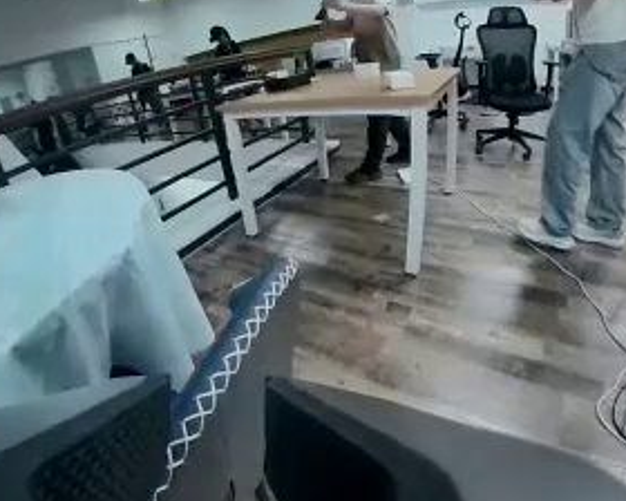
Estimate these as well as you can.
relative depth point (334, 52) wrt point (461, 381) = 1.91 meters
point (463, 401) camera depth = 0.99 meters
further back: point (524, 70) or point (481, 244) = Point (524, 70)
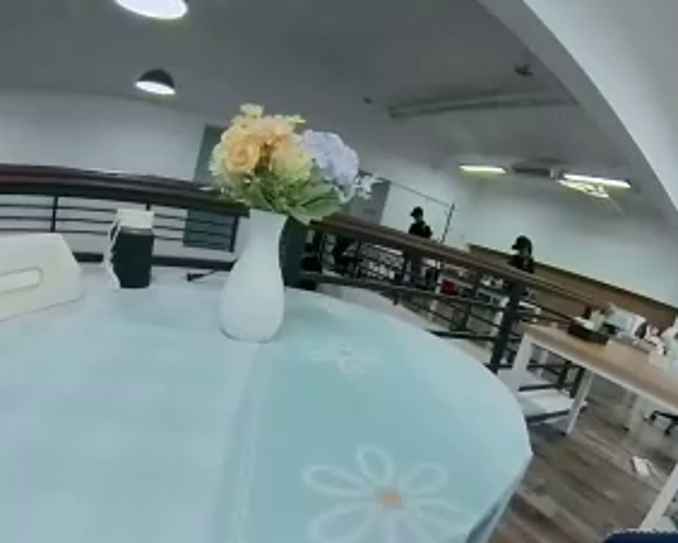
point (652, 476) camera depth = 1.43 meters
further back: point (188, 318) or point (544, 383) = Point (544, 383)
